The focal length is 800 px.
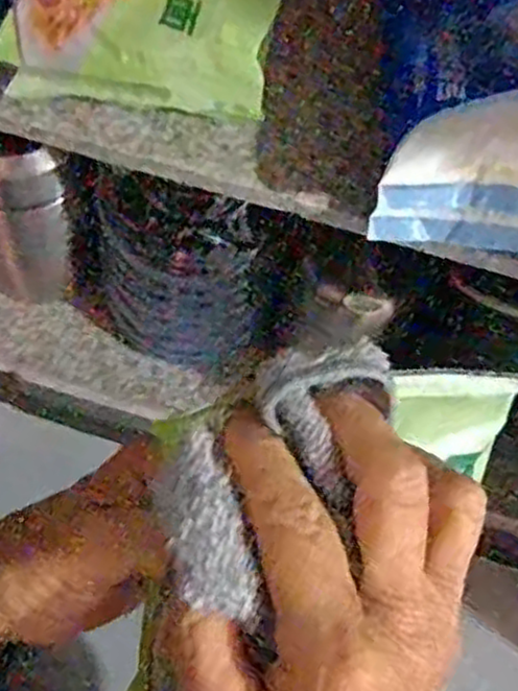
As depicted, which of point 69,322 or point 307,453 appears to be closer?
point 307,453

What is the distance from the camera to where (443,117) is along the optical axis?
368mm

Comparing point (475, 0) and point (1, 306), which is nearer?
point (475, 0)

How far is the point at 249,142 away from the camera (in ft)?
1.385

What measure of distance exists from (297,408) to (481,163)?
7.67 inches

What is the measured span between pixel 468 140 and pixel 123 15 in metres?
0.172

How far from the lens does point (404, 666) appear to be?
20.9 cm

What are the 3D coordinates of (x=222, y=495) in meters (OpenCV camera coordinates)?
(-0.010, 0.041, 0.220)

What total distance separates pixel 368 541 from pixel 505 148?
0.222 meters

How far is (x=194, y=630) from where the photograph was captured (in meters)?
0.217

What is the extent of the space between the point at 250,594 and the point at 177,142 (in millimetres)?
275

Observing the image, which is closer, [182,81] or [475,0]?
[182,81]

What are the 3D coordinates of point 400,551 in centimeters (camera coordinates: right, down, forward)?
(3.8, 5.5, 21.8)

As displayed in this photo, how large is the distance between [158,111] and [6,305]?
0.404 m

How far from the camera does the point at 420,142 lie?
368mm

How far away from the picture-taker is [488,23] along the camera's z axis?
0.437 m

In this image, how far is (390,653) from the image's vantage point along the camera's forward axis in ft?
0.675

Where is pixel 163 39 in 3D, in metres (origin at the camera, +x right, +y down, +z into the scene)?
(-0.045, -0.143, 0.370)

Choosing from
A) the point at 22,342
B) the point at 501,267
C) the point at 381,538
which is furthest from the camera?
the point at 22,342

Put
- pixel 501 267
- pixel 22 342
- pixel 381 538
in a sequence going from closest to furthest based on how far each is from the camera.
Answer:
pixel 381 538, pixel 501 267, pixel 22 342

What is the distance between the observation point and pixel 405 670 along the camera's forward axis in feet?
0.688

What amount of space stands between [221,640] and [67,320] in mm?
587

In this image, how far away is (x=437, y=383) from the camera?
27.7 cm
